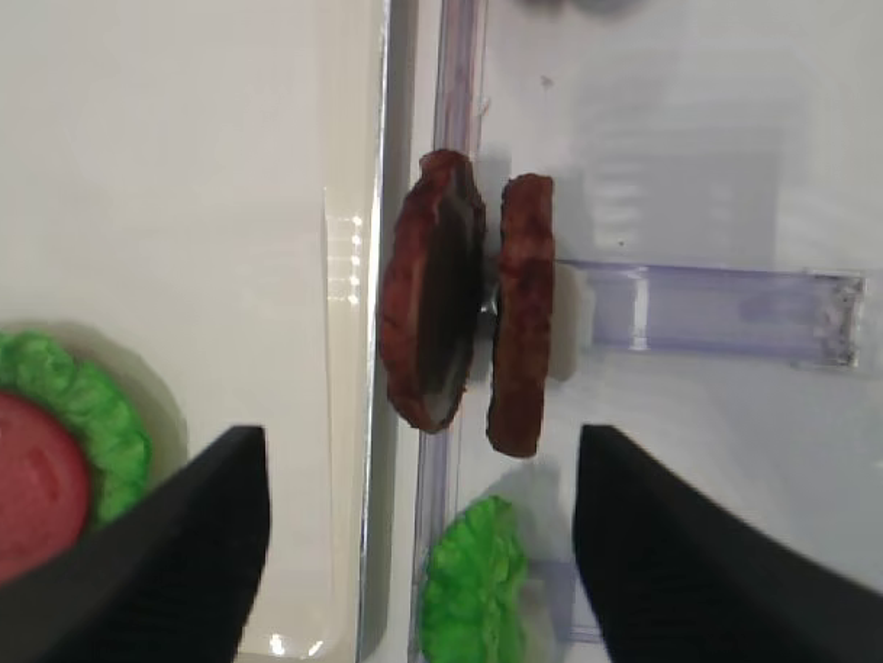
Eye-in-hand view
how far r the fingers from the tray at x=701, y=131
About 207mm straight-line.

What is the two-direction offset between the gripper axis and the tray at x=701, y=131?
Shift 107mm to the right and 37mm up.

